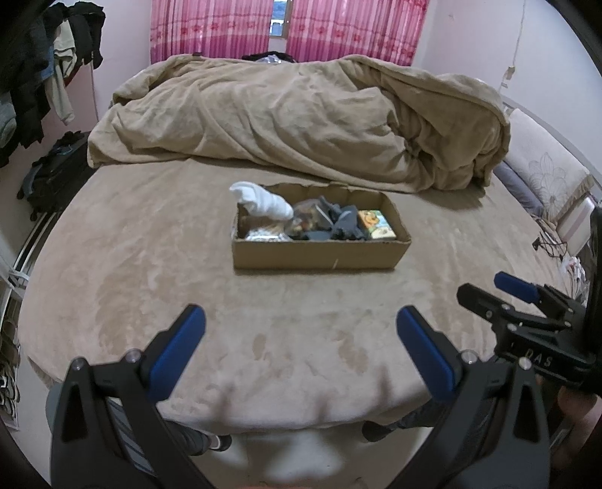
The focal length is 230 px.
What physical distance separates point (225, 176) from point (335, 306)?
346 millimetres

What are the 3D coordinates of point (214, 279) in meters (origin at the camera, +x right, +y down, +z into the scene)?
(-0.117, 0.049, 0.302)

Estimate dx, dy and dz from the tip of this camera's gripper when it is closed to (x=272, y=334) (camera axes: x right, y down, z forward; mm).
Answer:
(-33, 77, 139)

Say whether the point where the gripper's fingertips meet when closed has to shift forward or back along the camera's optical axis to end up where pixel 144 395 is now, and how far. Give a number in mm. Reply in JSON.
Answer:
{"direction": "back", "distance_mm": 81}

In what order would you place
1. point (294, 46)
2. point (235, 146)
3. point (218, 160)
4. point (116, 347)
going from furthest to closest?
1. point (294, 46)
2. point (218, 160)
3. point (235, 146)
4. point (116, 347)

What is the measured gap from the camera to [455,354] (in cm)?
6.6

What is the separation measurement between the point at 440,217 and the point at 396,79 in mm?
363

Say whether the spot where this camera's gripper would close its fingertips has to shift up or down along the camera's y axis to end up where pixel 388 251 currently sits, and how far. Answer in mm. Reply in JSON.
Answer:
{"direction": "up", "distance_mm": 23}

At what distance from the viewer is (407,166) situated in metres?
0.519

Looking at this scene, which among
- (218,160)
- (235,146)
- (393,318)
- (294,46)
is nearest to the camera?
(393,318)

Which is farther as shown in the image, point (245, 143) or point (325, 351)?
point (245, 143)

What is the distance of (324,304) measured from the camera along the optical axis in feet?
1.000

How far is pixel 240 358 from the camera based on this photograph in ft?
0.804

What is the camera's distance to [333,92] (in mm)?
461

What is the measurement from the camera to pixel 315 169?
19.00 inches

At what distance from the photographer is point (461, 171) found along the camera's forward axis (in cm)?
56.4

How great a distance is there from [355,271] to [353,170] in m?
0.259

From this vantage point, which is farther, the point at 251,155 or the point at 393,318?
the point at 251,155

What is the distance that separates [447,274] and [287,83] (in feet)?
1.980

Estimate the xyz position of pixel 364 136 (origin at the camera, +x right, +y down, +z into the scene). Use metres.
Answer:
(0.138, -0.225, 0.436)

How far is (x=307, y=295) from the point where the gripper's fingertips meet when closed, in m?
0.183

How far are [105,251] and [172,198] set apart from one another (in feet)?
0.555

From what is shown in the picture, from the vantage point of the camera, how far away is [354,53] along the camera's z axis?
1.921m

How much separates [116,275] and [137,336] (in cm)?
10.6

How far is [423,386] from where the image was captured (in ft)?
0.821

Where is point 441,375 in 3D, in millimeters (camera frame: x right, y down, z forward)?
(53, 49, 63)

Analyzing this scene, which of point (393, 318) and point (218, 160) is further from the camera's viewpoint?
point (218, 160)
